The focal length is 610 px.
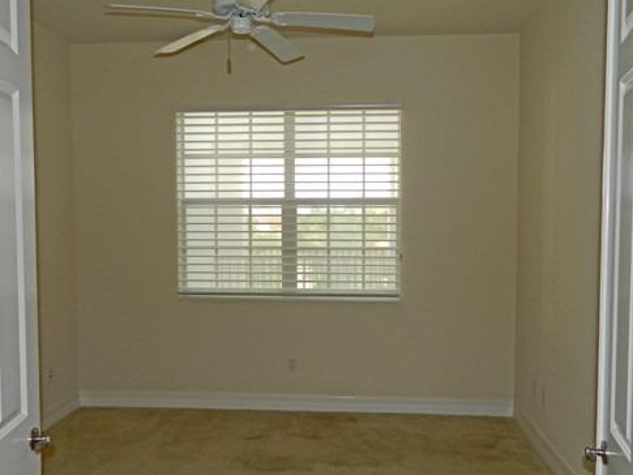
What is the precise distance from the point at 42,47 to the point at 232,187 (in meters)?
1.69

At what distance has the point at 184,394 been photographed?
489 cm

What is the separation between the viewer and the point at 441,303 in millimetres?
4705

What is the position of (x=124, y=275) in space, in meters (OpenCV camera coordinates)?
(-1.54, 0.31, 4.89)

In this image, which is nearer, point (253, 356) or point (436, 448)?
point (436, 448)

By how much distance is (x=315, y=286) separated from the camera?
4796 millimetres

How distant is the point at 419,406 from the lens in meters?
4.75

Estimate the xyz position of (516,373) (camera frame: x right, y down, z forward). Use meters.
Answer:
(1.52, 1.04, 4.62)

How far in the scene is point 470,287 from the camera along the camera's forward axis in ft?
15.4

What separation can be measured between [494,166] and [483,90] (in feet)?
1.89

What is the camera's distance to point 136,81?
15.9 feet

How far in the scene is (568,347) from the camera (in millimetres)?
3504

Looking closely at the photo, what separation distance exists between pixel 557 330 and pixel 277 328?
6.89 ft

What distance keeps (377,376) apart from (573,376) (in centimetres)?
170

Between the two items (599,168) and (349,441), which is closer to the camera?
(599,168)

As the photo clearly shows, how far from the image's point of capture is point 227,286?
4.87 metres

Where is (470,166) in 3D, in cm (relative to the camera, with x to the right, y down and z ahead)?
(117, -54, 465)

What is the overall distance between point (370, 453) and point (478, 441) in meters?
0.79

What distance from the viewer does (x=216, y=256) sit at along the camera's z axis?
191 inches

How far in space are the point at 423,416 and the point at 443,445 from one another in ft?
1.92

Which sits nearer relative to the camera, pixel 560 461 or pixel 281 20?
pixel 281 20

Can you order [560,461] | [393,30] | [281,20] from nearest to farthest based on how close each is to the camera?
[281,20] → [560,461] → [393,30]

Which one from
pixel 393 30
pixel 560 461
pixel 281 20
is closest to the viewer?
pixel 281 20
